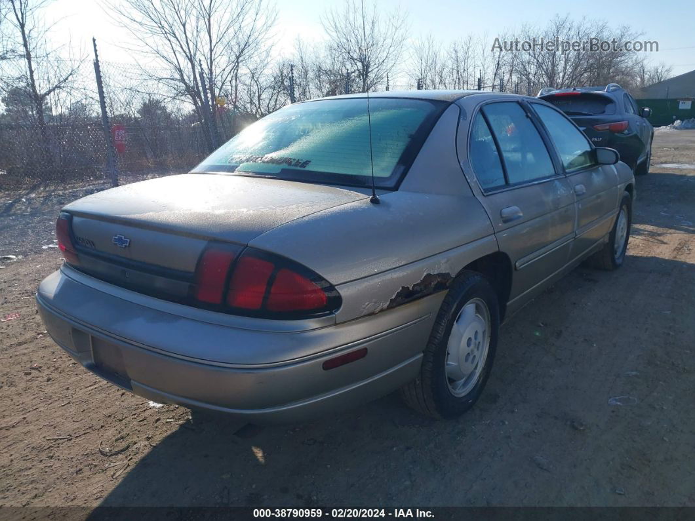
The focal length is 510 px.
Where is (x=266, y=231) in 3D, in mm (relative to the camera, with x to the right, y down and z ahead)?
(-290, -106, 1815)

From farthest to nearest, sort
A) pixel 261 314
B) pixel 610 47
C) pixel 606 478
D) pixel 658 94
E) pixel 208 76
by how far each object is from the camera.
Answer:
1. pixel 658 94
2. pixel 610 47
3. pixel 208 76
4. pixel 606 478
5. pixel 261 314

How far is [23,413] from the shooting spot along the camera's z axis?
8.82 feet

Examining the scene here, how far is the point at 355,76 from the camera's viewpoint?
13852mm

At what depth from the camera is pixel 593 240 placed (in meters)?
4.15

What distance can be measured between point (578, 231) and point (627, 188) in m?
1.72

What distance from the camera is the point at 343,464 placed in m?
2.32

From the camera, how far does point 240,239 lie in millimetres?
1793

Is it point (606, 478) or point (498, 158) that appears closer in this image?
point (606, 478)

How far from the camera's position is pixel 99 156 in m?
10.5

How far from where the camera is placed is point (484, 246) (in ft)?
8.36

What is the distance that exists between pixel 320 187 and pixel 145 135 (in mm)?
9628

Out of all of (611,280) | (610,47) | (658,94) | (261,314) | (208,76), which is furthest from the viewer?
(658,94)

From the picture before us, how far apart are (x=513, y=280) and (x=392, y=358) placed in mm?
1153

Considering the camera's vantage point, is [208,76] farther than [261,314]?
Yes

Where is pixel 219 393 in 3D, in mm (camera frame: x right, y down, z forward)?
(-444, 463, 1765)

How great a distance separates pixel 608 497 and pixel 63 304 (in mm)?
2469

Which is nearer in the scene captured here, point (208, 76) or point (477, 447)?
point (477, 447)

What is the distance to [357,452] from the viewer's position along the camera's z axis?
2406 mm

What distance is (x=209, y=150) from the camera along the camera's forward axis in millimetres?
10813

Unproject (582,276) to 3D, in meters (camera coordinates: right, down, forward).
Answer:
(2.26, 0.16, 4.87)

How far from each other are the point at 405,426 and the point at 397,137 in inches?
58.2

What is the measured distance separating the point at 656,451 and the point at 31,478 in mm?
2831
